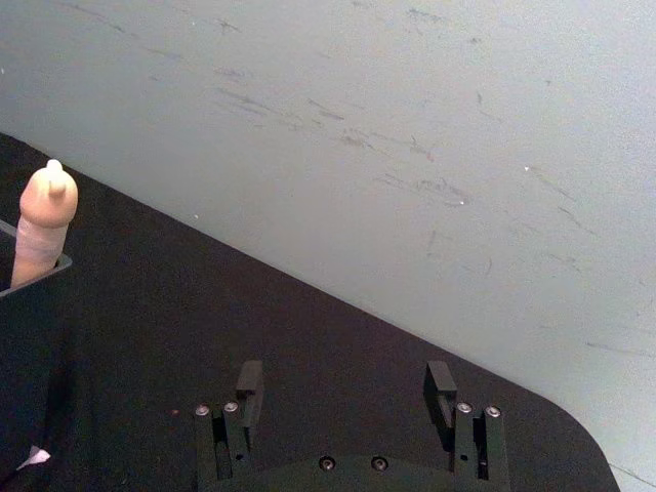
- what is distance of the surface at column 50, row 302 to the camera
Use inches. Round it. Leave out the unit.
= 6
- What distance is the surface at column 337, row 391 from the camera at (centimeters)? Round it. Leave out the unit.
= 33
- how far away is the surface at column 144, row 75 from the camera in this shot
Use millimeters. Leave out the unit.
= 430
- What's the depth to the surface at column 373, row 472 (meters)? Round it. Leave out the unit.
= 0.10
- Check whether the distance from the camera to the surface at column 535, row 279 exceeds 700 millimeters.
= No
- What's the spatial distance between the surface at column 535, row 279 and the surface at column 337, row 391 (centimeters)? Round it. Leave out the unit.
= 22
